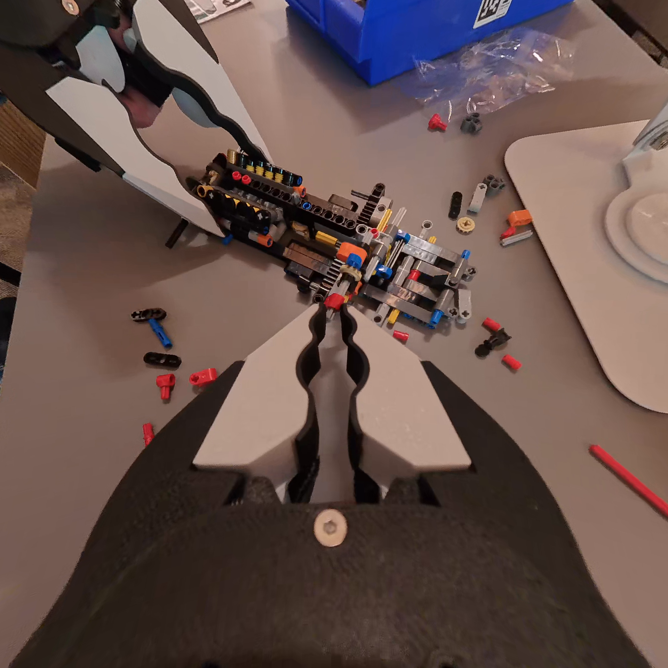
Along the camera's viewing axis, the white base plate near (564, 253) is 19.8 centimetres out.
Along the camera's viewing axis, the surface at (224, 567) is 4.5 centimetres out.
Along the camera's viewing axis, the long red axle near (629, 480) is 14.9 centimetres out.
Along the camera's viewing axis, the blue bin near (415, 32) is 24.6 centimetres out.
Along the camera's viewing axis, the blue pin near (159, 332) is 18.6 centimetres out.
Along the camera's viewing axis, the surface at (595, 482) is 15.3 centimetres out.
